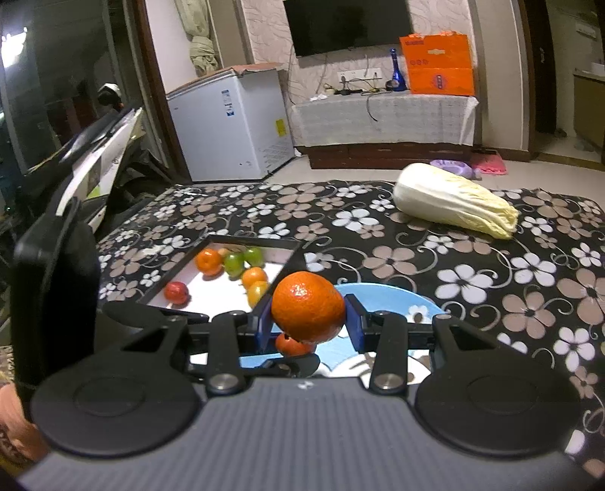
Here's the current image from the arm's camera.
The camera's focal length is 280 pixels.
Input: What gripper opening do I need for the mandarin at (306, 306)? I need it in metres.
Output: About 0.032 m
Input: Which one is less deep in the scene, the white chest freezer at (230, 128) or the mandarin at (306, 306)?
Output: The mandarin
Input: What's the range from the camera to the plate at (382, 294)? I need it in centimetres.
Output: About 27.6 cm
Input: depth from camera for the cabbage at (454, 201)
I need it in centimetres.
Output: About 36.1 cm
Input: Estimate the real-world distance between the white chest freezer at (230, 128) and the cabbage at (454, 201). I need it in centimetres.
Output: About 184.6 cm
